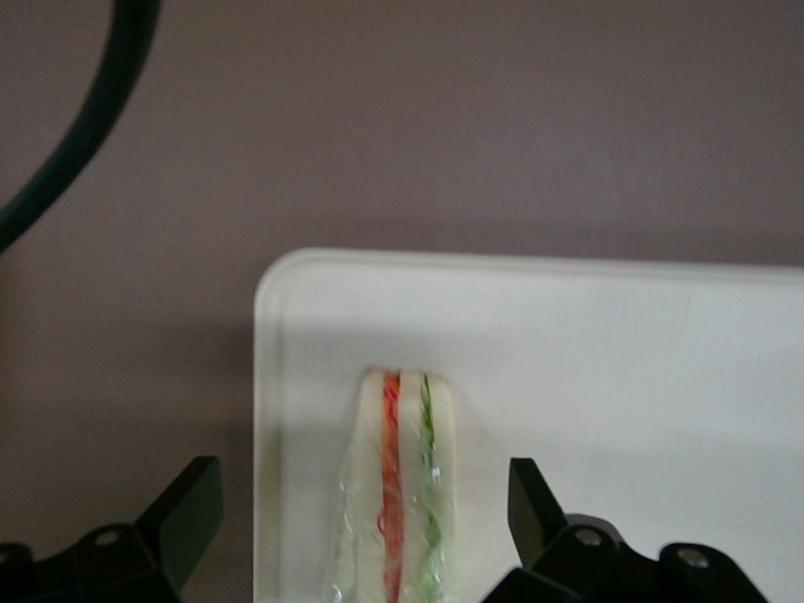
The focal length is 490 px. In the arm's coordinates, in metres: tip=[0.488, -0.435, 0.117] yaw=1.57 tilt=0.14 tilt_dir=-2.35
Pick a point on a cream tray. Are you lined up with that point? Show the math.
Cream tray: at (627, 377)
Where the gripper would land: (400, 390)
Offset right in the picture ≈ 0.123 m
Offset up in the picture ≈ 0.007 m
Picture right, in the arm's axes = (cos(yaw), sin(yaw)) = (cos(1.57), sin(1.57)) = (0.001, 1.000)
Picture up, in the arm's axes = (-sin(yaw), cos(yaw)) = (-1.000, 0.001)
Move = offset right × picture right + offset up × picture up = 0.123 × (0.001, 1.000) + 0.007 × (-1.000, 0.001) = (-0.007, 0.123) m
Goal = tip + move = (0.488, -0.435) + (-0.007, 0.123) = (0.481, -0.312) m
Distance to move = √((-0.007)² + 0.123²) = 0.123 m
Lined up (within 0.02 m)? 0.123 ≥ 0.02, so no
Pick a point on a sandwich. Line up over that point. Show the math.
Sandwich: at (395, 495)
Where the gripper would land: (400, 390)
Offset right in the picture ≈ -0.003 m
Offset up in the picture ≈ -0.057 m
Picture right, in the arm's axes = (cos(yaw), sin(yaw)) = (cos(1.57), sin(1.57)) = (0.001, 1.000)
Picture up, in the arm's axes = (-sin(yaw), cos(yaw)) = (-1.000, 0.001)
Move = offset right × picture right + offset up × picture up = -0.003 × (0.001, 1.000) + (-0.057) × (-1.000, 0.001) = (0.057, -0.003) m
Goal = tip + move = (0.488, -0.435) + (0.057, -0.003) = (0.545, -0.438) m
Distance to move = √(0.057² + (-0.003)²) = 0.057 m
Already lined up (within 0.02 m)? 0.057 ≥ 0.02, so no
